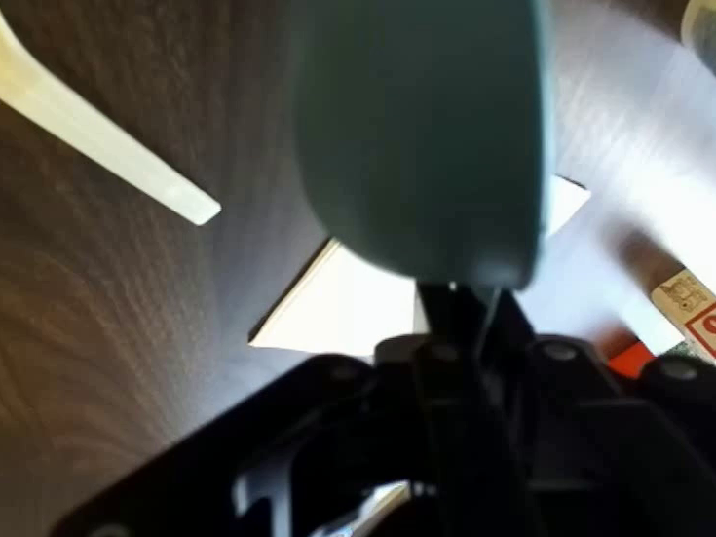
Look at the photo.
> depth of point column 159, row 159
0.205 m
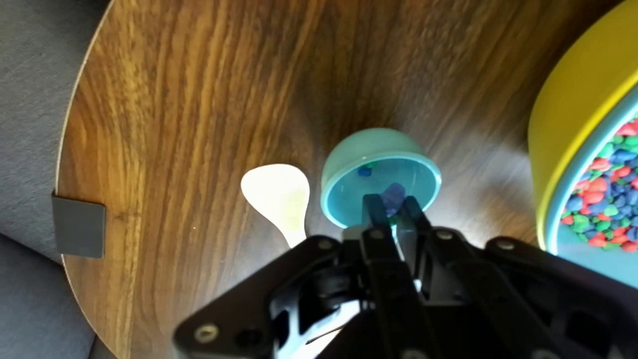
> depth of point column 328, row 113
0.191 m
